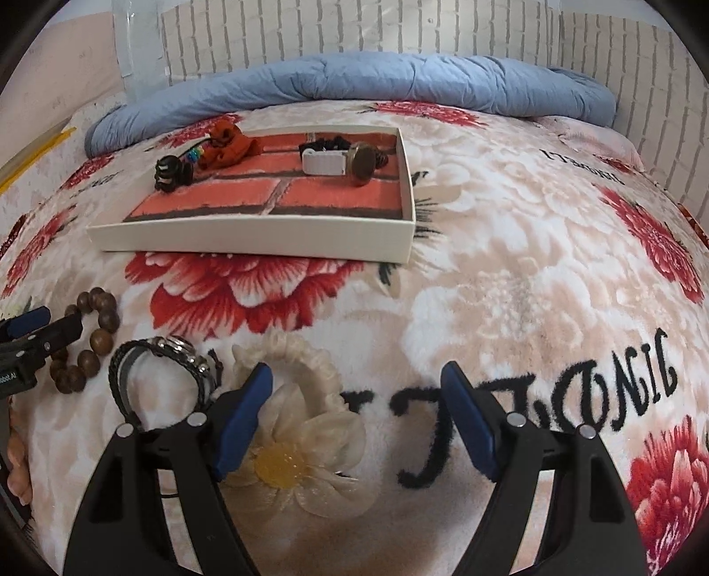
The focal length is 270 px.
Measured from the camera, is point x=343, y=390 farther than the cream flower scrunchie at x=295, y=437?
yep
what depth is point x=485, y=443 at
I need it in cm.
6.7 centimetres
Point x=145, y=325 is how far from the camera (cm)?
14.8 centimetres
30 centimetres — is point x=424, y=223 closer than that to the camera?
yep
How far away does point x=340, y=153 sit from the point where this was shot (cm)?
23.3 centimetres
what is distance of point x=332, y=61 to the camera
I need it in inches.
23.1 inches
